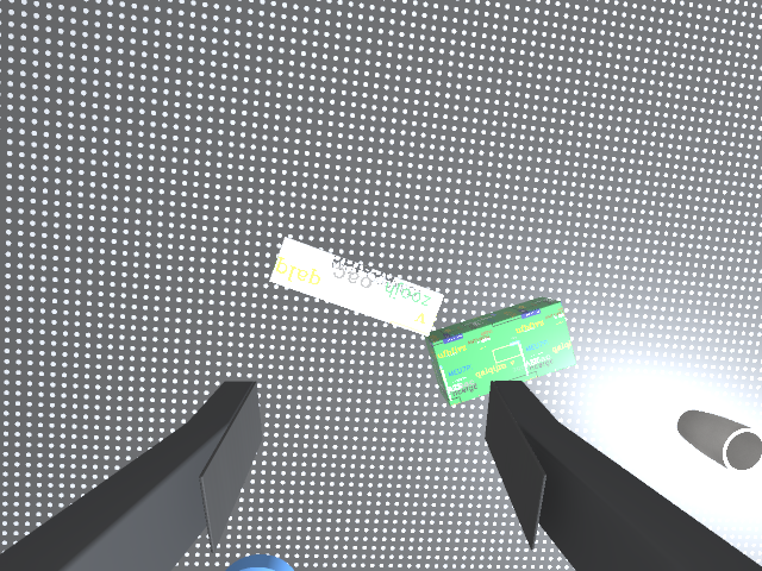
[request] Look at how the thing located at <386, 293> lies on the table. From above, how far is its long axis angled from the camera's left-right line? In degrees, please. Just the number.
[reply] 20
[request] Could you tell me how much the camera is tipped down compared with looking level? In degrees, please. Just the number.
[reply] 83
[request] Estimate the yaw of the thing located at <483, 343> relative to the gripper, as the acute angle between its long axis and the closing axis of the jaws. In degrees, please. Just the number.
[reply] 17
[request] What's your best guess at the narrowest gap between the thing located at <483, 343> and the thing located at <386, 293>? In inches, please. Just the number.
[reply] 0.3
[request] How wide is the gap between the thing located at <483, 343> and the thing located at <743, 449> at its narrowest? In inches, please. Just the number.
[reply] 6.7
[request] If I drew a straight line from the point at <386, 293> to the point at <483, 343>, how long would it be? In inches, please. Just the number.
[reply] 4.3
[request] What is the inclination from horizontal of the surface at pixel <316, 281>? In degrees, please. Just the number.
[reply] 0
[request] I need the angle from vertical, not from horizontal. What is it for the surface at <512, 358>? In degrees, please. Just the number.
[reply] 90
